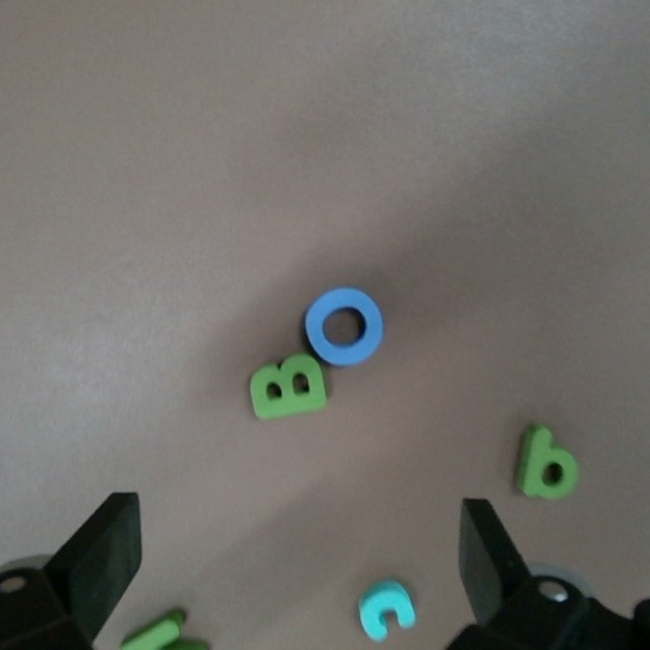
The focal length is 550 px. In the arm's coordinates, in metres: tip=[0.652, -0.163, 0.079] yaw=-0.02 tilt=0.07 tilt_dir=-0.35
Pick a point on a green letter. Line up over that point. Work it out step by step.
Green letter: at (276, 393)
Going straight down, the gripper lands at: (299, 437)
Offset right in the picture ≈ -0.009 m
Offset up in the picture ≈ 0.021 m
Picture right, in the arm's axes = (cos(yaw), sin(yaw)) = (cos(-0.02), sin(-0.02)) = (1.000, -0.020)
Picture up, in the arm's axes = (-sin(yaw), cos(yaw)) = (0.020, 1.000)
Move = offset right · picture right + offset up · picture up = -0.009 · (1.000, -0.020) + 0.021 · (0.020, 1.000) = (-0.009, 0.021) m
New position = tip + move = (0.652, -0.163) + (-0.009, 0.021) = (0.643, -0.142) m
Length of the move = √((-0.009)² + 0.021²) = 0.023 m
Lined up before the move (within 0.02 m)? 0.023 ≥ 0.02, so no
